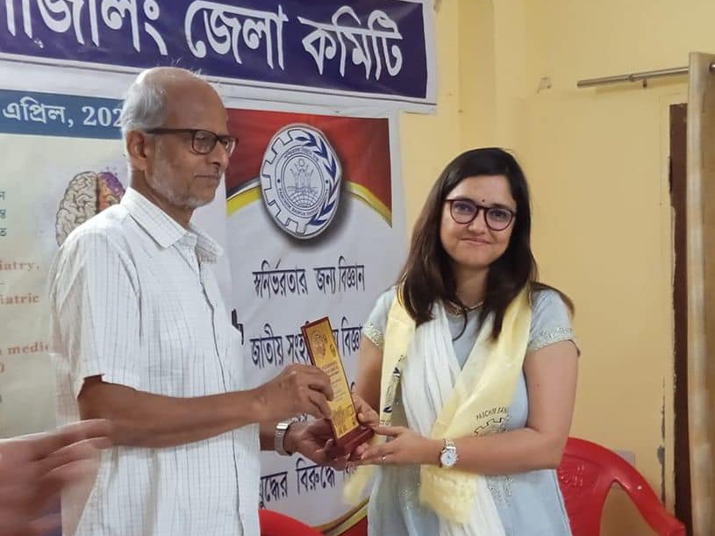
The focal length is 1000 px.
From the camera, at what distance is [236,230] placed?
287cm

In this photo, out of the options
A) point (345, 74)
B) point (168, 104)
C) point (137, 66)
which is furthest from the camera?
point (345, 74)

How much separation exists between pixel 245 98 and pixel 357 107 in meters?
0.44

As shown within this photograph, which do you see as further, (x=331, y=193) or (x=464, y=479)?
(x=331, y=193)

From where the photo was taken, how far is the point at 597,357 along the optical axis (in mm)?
3345

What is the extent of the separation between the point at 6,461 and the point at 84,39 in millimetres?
1853

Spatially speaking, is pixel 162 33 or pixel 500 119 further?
pixel 500 119

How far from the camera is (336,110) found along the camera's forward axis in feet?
10.4

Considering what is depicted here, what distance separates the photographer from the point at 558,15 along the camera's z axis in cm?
348

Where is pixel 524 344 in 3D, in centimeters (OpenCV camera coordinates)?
(35, 16, 211)

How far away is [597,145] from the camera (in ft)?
11.0

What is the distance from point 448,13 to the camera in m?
3.57

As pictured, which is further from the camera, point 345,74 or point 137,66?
point 345,74

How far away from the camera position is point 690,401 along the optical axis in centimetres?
290

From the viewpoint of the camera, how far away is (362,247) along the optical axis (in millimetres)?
3216

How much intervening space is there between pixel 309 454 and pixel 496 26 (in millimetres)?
1940

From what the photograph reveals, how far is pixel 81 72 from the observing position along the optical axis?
2.54 m

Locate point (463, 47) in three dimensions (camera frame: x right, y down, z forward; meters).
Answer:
(0.37, -0.77, 3.57)

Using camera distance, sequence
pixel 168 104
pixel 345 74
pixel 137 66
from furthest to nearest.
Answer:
pixel 345 74
pixel 137 66
pixel 168 104

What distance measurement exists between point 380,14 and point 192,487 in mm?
1977

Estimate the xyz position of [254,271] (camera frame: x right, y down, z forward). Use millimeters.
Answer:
(-297, 12, 2915)

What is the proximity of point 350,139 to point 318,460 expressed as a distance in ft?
4.60

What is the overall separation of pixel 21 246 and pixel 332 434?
920 mm
